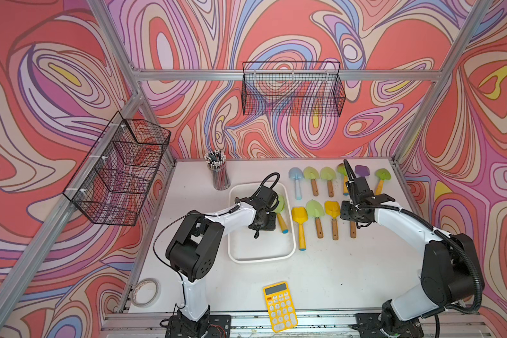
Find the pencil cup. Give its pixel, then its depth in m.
(215, 160), 0.975 m
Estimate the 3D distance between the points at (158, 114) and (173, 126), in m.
0.078
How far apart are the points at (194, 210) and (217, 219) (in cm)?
5.9
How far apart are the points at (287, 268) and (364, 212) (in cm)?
37.8
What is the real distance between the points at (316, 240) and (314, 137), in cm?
50.7
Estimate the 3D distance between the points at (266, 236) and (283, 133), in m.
0.506
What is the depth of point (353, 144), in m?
1.210
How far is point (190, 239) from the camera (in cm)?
54.6
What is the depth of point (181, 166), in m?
1.237
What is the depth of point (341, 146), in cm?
122.4
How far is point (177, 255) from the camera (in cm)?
51.1
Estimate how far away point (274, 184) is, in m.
0.883
